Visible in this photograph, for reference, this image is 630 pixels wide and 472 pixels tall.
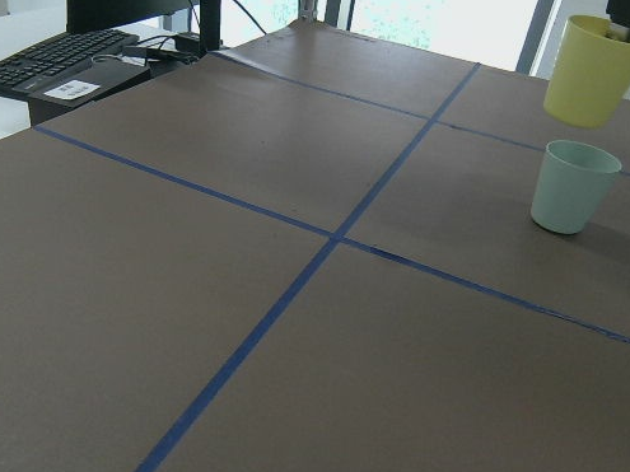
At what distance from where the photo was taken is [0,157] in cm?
62.4

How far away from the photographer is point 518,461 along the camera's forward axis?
39.3 cm

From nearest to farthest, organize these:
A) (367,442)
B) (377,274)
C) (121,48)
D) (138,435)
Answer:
(138,435)
(367,442)
(377,274)
(121,48)

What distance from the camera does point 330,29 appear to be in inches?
49.31

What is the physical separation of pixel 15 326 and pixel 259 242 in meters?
0.226

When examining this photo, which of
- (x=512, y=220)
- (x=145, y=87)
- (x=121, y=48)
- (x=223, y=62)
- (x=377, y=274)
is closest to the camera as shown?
(x=377, y=274)

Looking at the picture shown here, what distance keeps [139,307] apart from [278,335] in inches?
4.42

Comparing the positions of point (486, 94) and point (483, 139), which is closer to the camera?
point (483, 139)

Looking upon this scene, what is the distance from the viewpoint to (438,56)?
1199 millimetres

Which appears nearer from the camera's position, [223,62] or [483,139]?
[483,139]

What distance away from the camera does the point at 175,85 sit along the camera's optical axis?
86.9cm

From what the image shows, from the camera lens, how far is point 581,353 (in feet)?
1.638

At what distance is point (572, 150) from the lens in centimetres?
67.5

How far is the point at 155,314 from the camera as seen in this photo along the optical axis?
457 mm

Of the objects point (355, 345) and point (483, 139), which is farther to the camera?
point (483, 139)

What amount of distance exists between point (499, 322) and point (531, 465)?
14.7cm

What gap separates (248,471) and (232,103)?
0.600 meters

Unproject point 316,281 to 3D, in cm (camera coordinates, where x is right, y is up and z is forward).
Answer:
(0.1, -4.1, 52.4)

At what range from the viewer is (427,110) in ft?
3.067

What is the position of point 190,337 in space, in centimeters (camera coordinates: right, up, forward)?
(-9.4, -7.7, 44.2)

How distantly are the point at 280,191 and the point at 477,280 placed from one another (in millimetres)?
231

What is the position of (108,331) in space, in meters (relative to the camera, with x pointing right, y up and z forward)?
(-0.154, -0.071, 0.433)

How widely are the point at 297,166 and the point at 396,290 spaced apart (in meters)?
0.243
